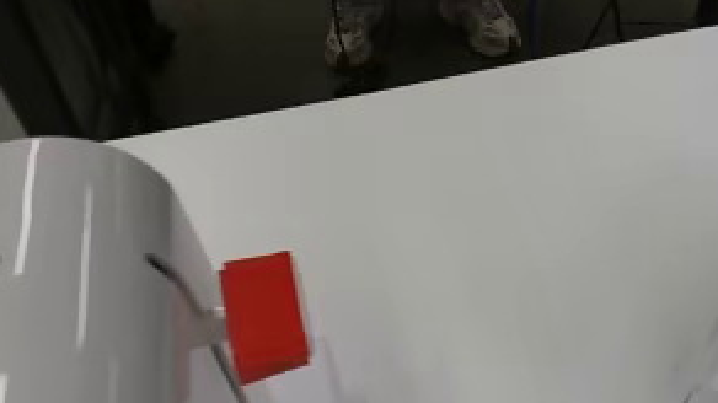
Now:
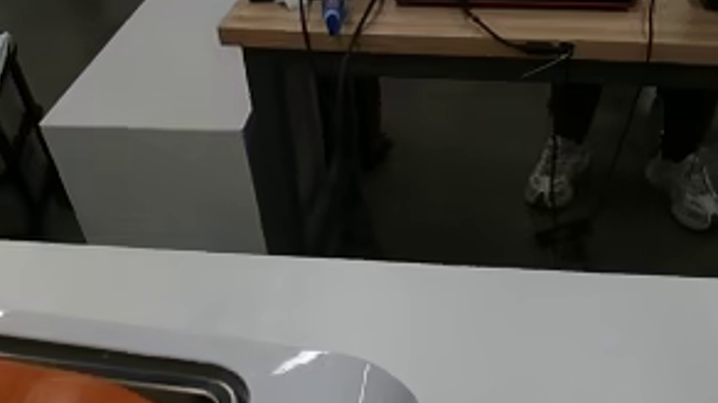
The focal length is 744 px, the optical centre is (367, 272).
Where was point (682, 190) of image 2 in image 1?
[476, 19]
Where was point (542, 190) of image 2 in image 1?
[341, 50]
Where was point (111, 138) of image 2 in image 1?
out of view
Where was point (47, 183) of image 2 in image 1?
out of view
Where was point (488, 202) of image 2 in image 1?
[290, 75]
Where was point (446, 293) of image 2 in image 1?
[214, 153]
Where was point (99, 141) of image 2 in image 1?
out of view
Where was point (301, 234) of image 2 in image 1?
hidden
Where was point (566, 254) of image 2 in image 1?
hidden
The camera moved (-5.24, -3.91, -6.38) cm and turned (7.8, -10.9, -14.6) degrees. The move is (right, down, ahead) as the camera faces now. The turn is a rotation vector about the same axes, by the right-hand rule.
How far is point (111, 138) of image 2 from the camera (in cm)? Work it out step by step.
In image 1: out of view, so can't triangulate
Estimated depth: about 135.7 cm
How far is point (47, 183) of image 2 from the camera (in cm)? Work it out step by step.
In image 1: out of view, so can't triangulate
Estimated depth: about 201.4 cm
